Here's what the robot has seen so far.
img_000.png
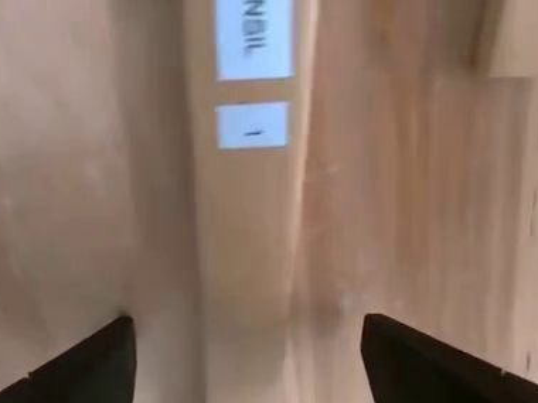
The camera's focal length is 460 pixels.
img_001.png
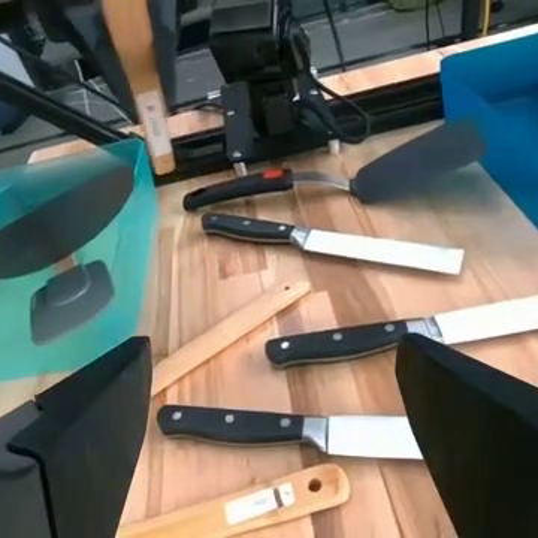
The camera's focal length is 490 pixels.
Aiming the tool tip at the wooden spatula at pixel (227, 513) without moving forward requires 0.6 in to the left and 6.8 in down.
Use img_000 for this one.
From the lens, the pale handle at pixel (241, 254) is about 3.8 in away.
